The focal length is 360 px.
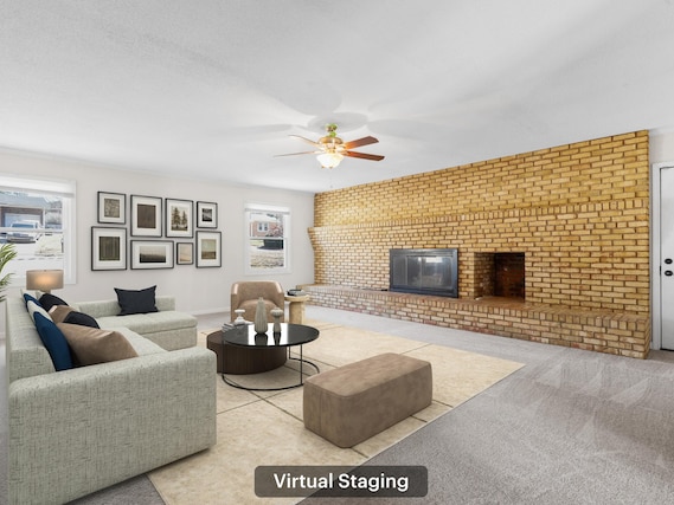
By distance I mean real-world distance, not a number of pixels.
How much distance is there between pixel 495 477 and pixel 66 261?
19.5 ft

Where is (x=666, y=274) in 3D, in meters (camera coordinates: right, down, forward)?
(3.80, 0.26, 4.36)

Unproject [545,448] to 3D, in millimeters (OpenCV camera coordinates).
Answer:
(1208, 1144, 2166)

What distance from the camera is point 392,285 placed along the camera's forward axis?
6957mm

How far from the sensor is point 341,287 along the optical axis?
25.2ft

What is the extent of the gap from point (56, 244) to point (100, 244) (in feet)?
1.86

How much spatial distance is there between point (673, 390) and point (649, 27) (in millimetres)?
2767

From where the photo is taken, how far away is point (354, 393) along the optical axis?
2174 millimetres

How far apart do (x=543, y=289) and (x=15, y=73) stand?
6.11 metres

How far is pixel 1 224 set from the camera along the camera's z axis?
478 centimetres

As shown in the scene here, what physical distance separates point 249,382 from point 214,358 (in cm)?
123

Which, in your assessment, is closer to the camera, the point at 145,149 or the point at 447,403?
the point at 447,403

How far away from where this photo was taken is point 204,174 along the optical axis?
6270 mm

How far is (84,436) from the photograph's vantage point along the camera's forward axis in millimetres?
1623

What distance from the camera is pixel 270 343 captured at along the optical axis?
3.04 metres

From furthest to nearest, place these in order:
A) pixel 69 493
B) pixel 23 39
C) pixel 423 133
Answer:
pixel 423 133, pixel 23 39, pixel 69 493

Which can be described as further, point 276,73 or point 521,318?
point 521,318

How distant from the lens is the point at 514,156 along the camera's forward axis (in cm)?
536

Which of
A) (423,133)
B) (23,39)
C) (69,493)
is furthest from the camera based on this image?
(423,133)

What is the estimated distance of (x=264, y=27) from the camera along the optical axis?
7.35ft

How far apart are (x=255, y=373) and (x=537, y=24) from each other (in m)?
3.41

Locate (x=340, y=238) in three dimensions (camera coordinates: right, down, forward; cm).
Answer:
(7, -31, 797)

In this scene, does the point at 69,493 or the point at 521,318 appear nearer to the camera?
the point at 69,493
